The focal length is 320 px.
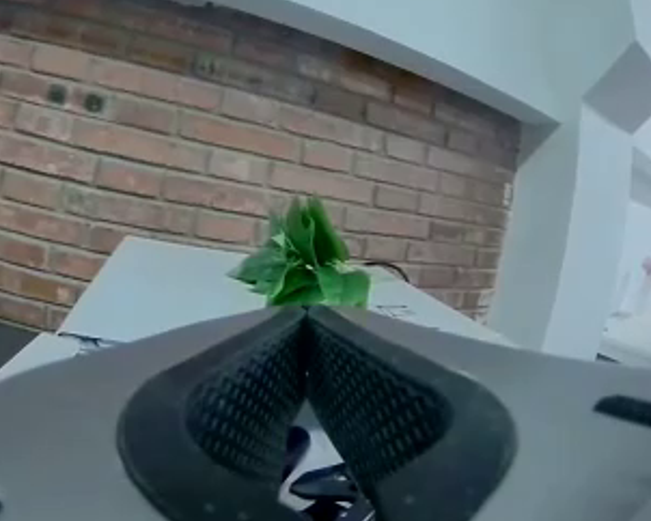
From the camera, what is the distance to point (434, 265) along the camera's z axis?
32.60 inches

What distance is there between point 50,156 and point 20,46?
213 mm

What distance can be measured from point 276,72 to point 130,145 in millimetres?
307

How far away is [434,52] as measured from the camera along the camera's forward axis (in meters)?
0.512

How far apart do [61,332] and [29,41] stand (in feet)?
1.792

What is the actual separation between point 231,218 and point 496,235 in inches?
29.17

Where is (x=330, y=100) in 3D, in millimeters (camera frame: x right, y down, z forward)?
(14, -320, 598)

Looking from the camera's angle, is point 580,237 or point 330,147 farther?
point 580,237

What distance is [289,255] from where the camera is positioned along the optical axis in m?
0.340

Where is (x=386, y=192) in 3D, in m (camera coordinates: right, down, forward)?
(0.138, -0.147, 0.712)

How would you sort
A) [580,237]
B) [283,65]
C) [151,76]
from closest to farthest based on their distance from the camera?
[151,76] → [283,65] → [580,237]

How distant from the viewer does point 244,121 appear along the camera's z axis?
54.5 cm

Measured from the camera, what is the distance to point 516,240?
89.0 centimetres

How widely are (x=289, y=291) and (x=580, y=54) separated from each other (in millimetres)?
962

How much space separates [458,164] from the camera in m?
0.779

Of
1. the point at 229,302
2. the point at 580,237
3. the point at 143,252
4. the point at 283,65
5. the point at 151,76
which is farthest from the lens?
the point at 580,237

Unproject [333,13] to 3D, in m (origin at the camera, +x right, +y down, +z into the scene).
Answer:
(0.017, -0.391, 0.419)

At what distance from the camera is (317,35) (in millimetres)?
501

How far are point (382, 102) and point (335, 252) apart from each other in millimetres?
468

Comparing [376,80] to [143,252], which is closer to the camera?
[143,252]

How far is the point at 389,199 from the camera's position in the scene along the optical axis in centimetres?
71.9

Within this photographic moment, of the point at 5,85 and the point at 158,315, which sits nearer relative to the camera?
the point at 158,315

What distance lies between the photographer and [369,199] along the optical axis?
0.699 meters
